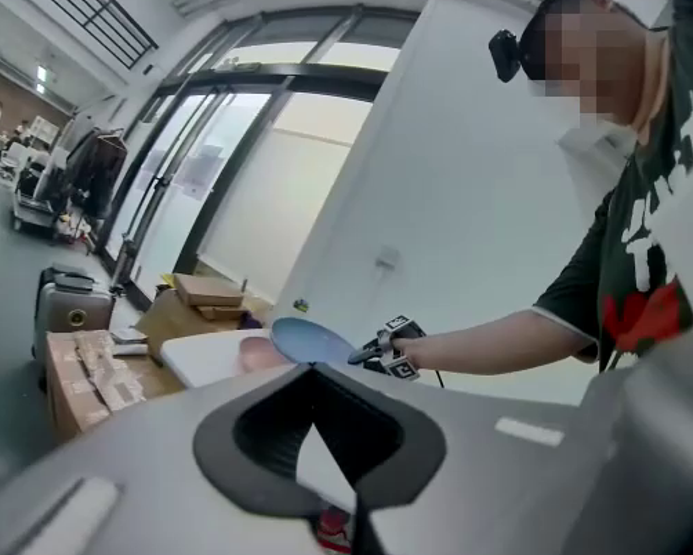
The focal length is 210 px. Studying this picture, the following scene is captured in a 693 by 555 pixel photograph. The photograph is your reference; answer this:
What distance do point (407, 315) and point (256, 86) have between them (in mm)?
2287

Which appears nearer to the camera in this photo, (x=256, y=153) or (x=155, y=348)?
(x=155, y=348)

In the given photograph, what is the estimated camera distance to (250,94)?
55.72 inches

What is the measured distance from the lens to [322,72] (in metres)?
1.252

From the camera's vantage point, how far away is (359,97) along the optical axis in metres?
1.302

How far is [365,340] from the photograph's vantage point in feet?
2.914

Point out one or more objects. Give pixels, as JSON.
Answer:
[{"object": "blue plate", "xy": [307, 340]}]

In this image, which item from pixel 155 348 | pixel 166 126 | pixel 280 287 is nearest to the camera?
pixel 155 348

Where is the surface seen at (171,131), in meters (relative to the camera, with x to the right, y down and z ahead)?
(-1.850, -1.591, 1.461)

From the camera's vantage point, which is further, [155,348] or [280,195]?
[280,195]

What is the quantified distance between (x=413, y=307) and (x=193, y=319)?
867mm

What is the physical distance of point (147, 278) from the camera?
136.7 centimetres

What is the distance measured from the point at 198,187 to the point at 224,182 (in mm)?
307

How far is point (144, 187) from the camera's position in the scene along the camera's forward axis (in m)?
1.413

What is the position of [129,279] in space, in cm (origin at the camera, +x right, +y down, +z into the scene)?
(-207.2, 6.2, 136.8)

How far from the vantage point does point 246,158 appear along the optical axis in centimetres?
135.4

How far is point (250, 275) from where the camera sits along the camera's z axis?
1.277 metres

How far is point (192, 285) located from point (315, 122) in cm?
146.8
